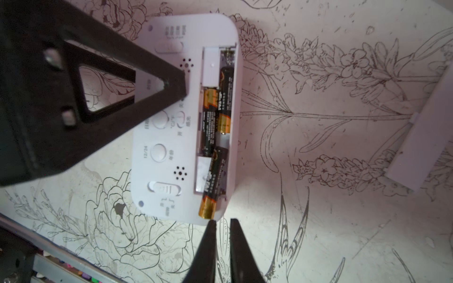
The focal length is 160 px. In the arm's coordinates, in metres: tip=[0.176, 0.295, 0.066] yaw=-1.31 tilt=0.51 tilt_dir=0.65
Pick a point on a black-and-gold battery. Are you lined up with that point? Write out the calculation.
Black-and-gold battery: pixel (227, 71)
Spot straight below the gripper: (236, 196)
Offset right in the image ≈ -0.001 m
Offset up in the image ≈ 0.093 m
Image right, in the arm's axes = (cos(yaw), sin(yaw)) = (cos(-1.31), sin(-1.31)) = (0.258, -0.966)
Image up, in the arm's axes = (-sin(yaw), cos(yaw)) = (0.966, 0.258)
Move = offset right × image right + offset up × image up = -0.001 × (0.258, -0.966) + 0.093 × (0.966, 0.258) = (0.090, 0.025) m
Target = tip + move = (0.176, 0.295) + (0.090, 0.025) = (0.266, 0.320) m
Length of the move = √(0.090² + 0.025²) = 0.093 m
Lined up (within 0.02 m)? 0.093 ≥ 0.02, so no
